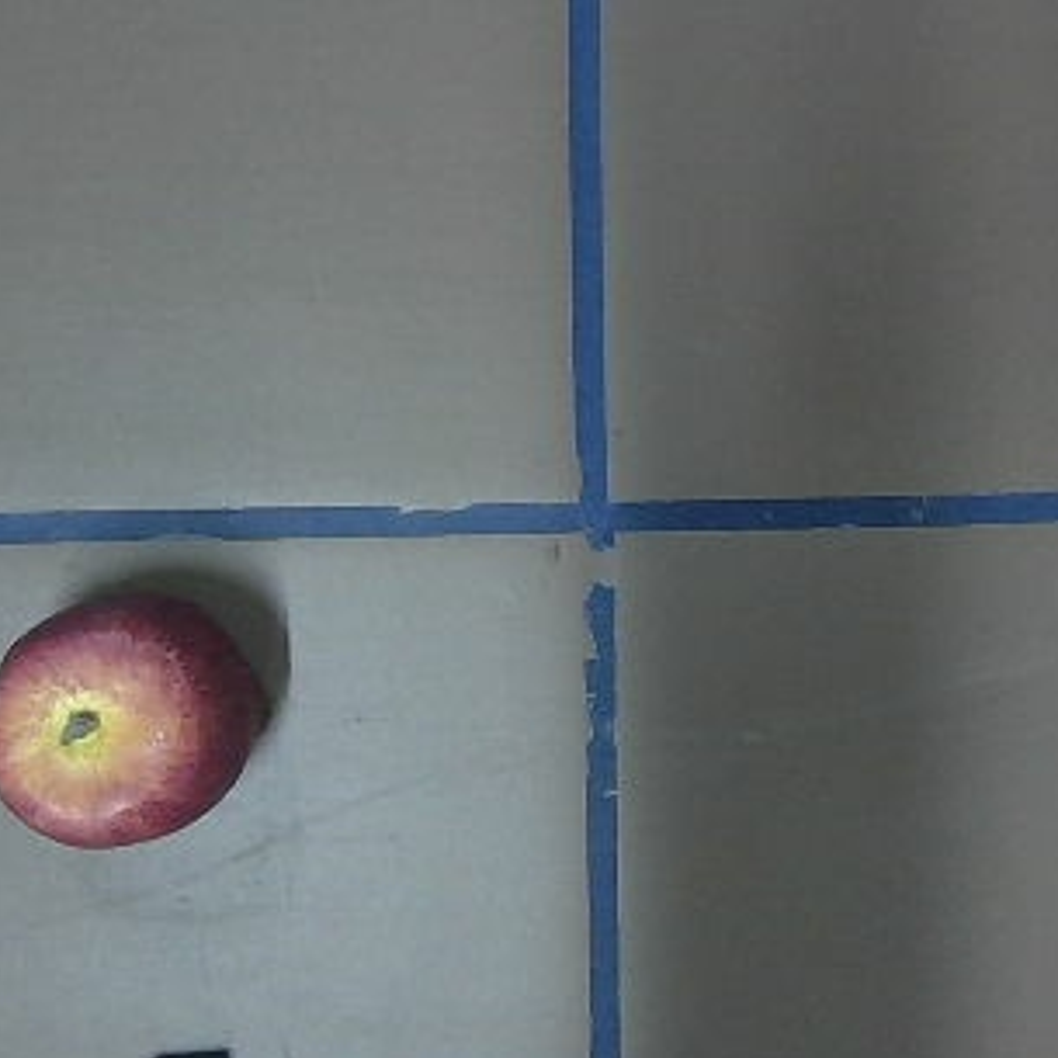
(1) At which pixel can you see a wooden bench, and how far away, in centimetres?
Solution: I can't see the wooden bench here.
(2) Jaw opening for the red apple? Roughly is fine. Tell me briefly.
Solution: It's about 8 cm across.
